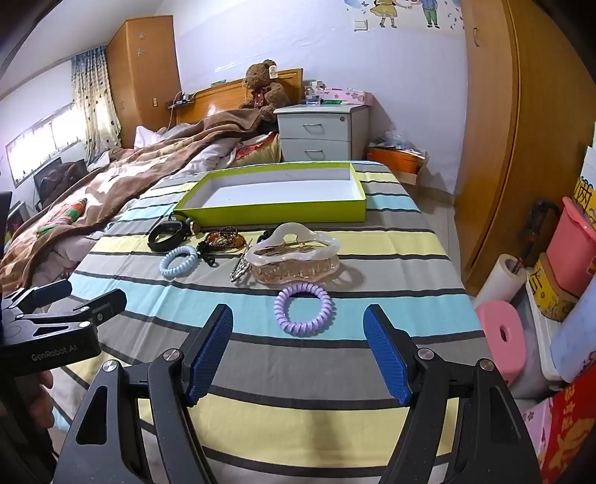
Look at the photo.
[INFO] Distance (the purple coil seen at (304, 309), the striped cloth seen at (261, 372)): 68 mm
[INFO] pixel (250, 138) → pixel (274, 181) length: 881 mm
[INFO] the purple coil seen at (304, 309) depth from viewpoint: 198 mm
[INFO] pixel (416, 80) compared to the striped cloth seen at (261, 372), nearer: The striped cloth seen at (261, 372)
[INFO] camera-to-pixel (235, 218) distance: 303 mm
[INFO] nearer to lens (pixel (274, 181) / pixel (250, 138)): Pixel (274, 181)
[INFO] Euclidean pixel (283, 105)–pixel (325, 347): 1350 mm
